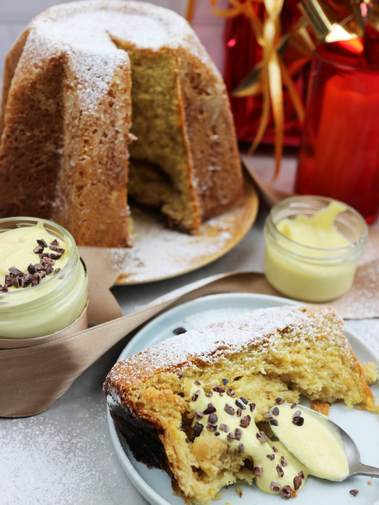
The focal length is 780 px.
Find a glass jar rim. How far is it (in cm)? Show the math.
Position in the image: (317, 249)
Opposite edges: (270, 211), (363, 245)
Size in the image = sqrt((363 - 270)^2 + (245 - 211)^2) = 99 px
Physical size ≈ 6.6 cm
Depth = focal length * physical size / size in the image = 780 * 6.6 / 99 = 52.0 cm
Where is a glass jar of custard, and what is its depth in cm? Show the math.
Position in the image: (313, 247)
Opposite edges: (295, 299), (329, 198)
Size in the image = sqrt((329 - 295)^2 + (299 - 198)^2) = 107 px
Physical size ≈ 6.9 cm
Depth = focal length * physical size / size in the image = 780 * 6.9 / 107 = 50.3 cm
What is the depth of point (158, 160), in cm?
54.4
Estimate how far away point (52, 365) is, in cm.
41.8
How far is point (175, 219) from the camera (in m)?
0.542
